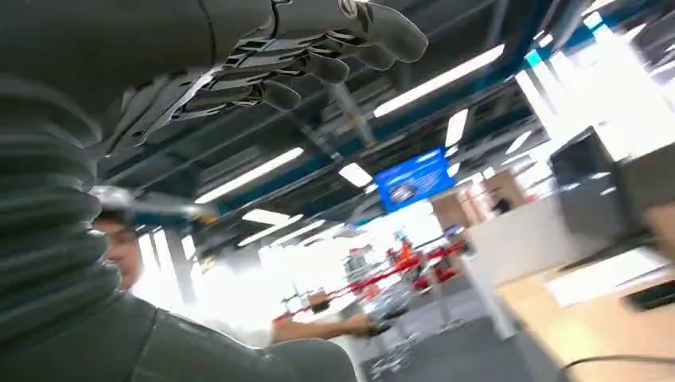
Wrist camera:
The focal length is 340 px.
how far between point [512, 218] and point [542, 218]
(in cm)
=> ~9.7 cm
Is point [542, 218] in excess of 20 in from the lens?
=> Yes
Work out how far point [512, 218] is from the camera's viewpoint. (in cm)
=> ~122.3 cm
